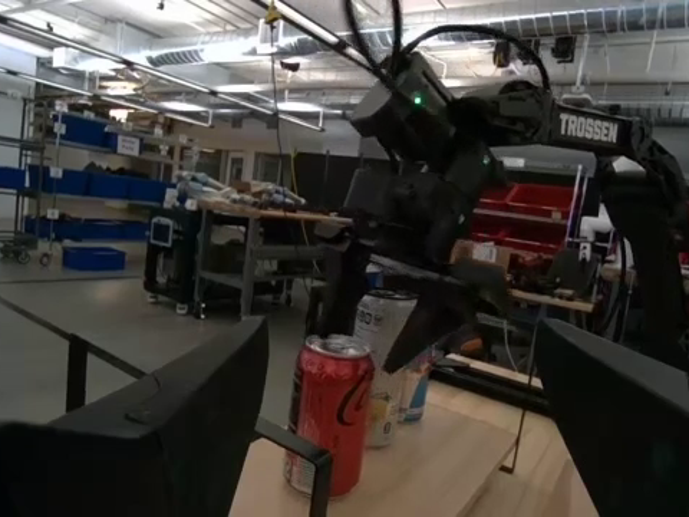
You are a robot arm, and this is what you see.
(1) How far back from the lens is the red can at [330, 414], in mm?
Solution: 358 mm
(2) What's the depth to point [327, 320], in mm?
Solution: 387 mm
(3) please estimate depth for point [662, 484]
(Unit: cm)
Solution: 6.8 cm
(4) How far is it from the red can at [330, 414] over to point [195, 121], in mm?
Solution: 5368 mm
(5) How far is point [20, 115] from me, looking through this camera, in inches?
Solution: 191.0 in
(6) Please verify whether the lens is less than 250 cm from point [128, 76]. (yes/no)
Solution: No
